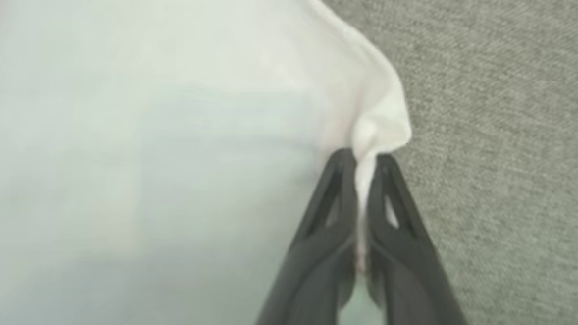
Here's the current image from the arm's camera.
Input: How far does point column 473, row 15 lie from the point of view of this shot, in centimetres?
Output: 10 cm.
Input: Could you tell me how far apart point column 191, row 238 and point column 216, row 290 really are, in centimetres?
Output: 1 cm.
Input: What's the depth of point column 191, row 238 in this frame, in centimetres?
Output: 10 cm.
Input: distance from camera to point column 490, row 296, in centimetres?
Output: 10 cm.
Input: Where along the depth axis is point column 515, row 9, counting from the camera, in centimetres?
Output: 10 cm.
